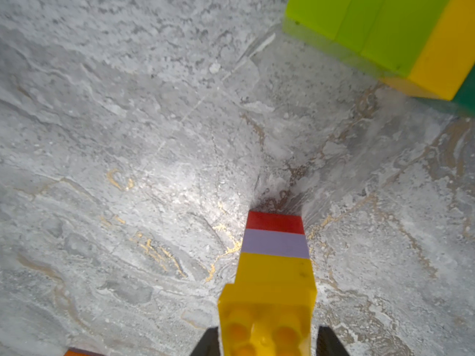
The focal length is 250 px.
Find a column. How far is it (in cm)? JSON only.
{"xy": [274, 261], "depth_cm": 10.4}
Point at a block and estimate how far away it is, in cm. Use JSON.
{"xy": [424, 35], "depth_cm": 8.4}
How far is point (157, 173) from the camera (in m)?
0.136
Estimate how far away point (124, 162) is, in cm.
13.3
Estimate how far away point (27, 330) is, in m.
0.184
